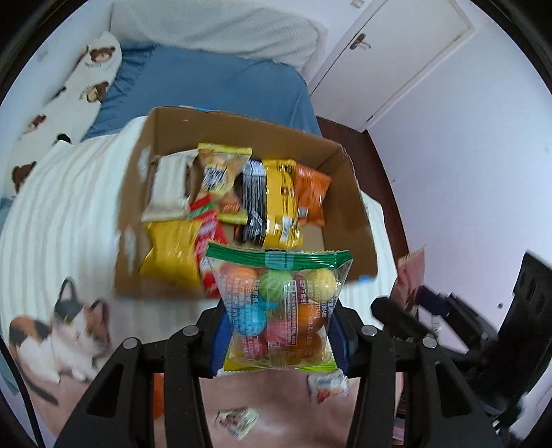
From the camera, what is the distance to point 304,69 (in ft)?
4.13

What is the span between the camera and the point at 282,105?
957 mm

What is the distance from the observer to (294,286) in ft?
0.29

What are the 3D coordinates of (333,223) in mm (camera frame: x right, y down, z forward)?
(100, -19, 367)

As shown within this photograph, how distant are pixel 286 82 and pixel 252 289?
4.451 feet

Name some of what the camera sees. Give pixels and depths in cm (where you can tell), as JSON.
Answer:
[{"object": "white door", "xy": [396, 51]}, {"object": "white ribbed blanket", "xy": [61, 220]}, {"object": "open cardboard box", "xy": [135, 213], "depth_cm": 22.3}, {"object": "blue sheet", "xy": [220, 86], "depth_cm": 86.3}]

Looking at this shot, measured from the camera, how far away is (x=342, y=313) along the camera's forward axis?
0.09m

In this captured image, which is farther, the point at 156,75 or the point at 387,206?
the point at 387,206

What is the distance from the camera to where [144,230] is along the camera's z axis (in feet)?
0.84

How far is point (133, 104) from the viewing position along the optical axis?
656 mm

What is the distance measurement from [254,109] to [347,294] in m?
0.90

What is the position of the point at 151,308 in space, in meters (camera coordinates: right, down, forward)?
(-0.175, 0.104, 0.245)

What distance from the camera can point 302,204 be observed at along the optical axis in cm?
35.3

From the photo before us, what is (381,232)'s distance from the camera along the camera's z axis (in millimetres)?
525

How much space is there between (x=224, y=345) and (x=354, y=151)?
6.908 feet

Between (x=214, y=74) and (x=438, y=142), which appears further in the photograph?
(x=438, y=142)

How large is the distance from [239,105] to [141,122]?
0.69 metres

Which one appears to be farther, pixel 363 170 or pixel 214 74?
pixel 363 170
